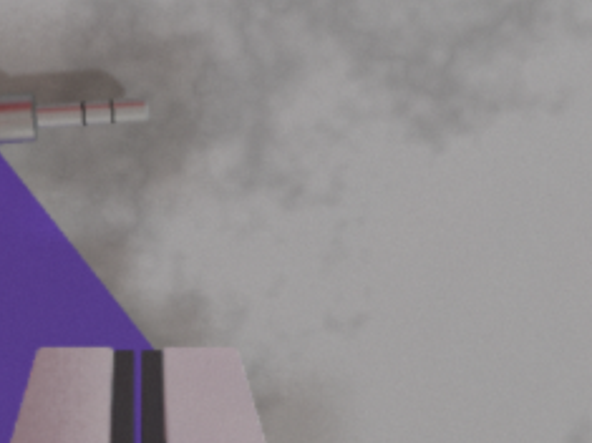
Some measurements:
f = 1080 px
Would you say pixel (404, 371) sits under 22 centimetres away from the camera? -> No
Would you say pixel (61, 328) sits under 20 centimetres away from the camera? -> No
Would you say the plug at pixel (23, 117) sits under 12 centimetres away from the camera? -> No
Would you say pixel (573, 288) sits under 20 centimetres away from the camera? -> No
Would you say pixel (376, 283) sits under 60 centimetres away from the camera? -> Yes
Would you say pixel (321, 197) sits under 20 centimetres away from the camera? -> No
